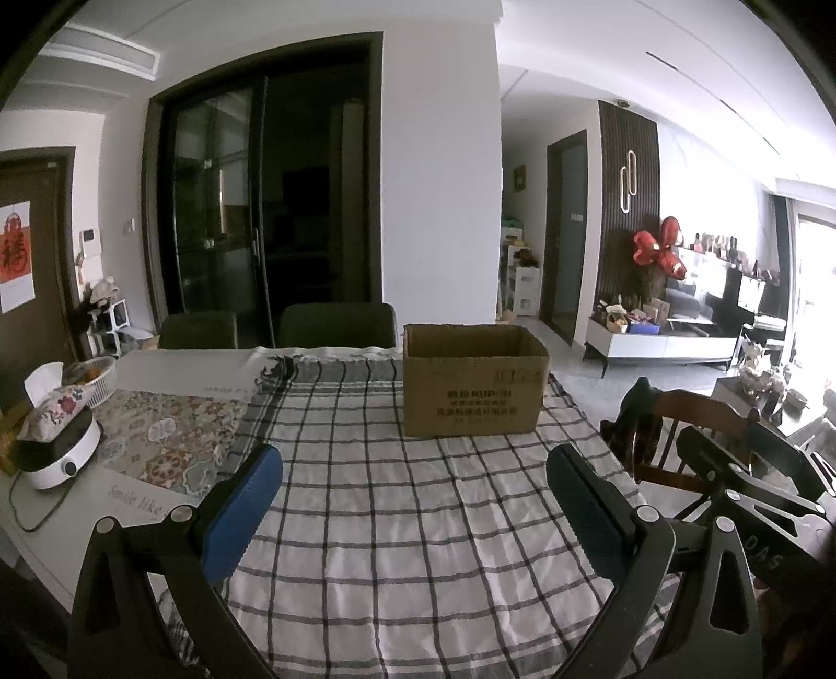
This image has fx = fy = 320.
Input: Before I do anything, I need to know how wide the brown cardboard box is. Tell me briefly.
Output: Around 9.0 inches, I'd say.
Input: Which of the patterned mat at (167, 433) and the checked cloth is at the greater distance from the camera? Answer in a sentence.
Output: The patterned mat is more distant.
